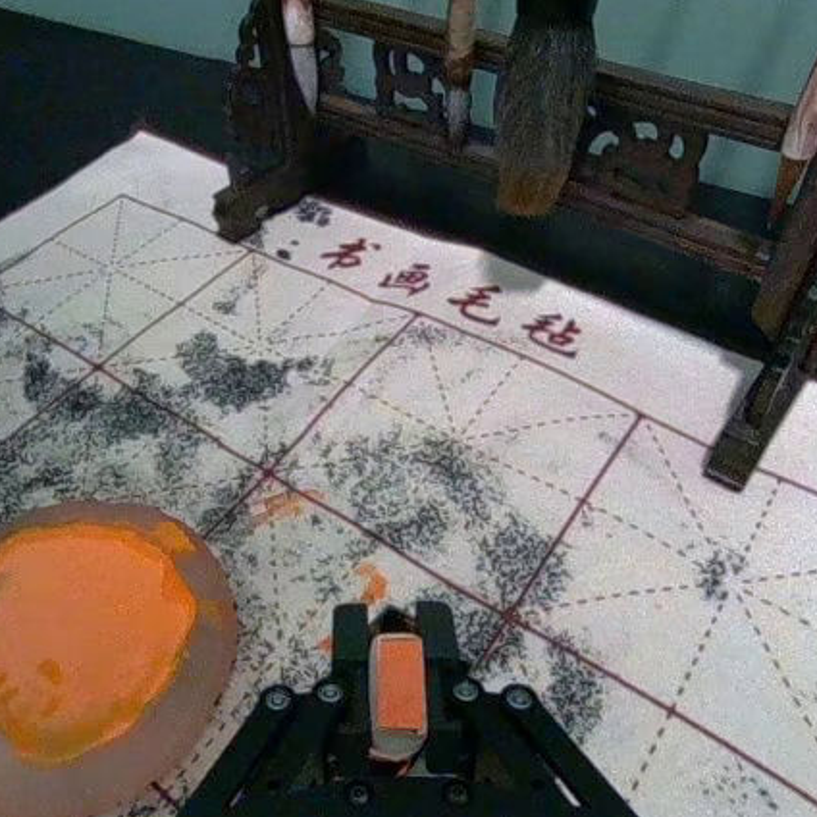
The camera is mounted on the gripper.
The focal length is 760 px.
Prompt: Estimate the physical length of the small orange-ended block at (401, 686) from the picture. No need to be exact. Tell me briefly.
Response: The span of the small orange-ended block at (401, 686) along its longest direction is 1 in.

Prompt: Does the small orange-ended block at (401, 686) measure less than 0.98 in from side to side?
Response: Yes.

Prompt: Checking: how far is the small orange-ended block at (401, 686) from my camera right now? No need to be exact. Tell me briefly.
Response: The small orange-ended block at (401, 686) has a depth from the camera of 5 in.

